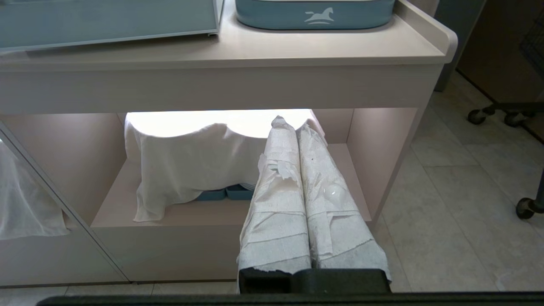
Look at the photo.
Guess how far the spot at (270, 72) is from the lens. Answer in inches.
19.0
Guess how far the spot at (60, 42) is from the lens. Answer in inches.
19.3
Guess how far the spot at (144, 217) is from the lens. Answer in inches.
32.4
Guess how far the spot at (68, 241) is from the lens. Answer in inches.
33.3
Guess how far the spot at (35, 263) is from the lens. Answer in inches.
36.7
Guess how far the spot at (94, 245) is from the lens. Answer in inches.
34.0
